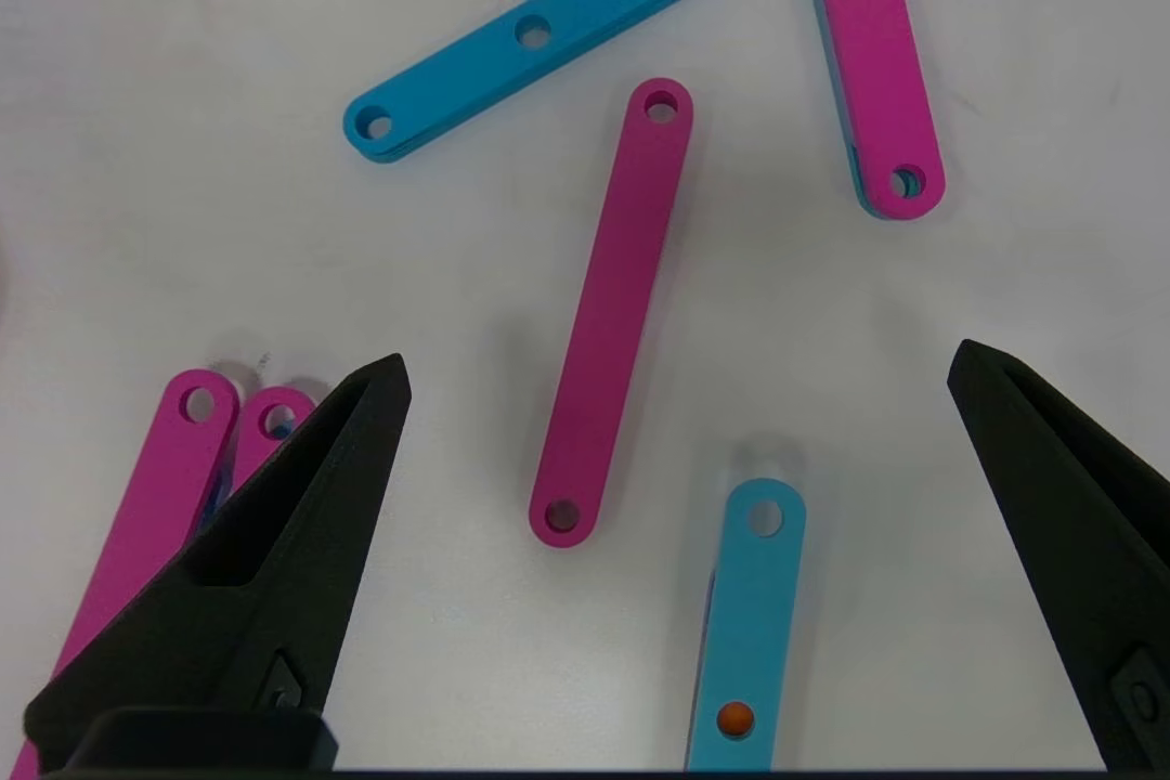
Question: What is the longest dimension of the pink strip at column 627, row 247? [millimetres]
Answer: 128 mm

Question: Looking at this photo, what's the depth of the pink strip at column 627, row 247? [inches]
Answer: 7.4 in

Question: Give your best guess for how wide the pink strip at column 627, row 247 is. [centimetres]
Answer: 1.8 cm

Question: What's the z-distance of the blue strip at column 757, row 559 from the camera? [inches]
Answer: 6.9 in

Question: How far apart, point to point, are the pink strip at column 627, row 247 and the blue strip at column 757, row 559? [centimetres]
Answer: 8.7 cm

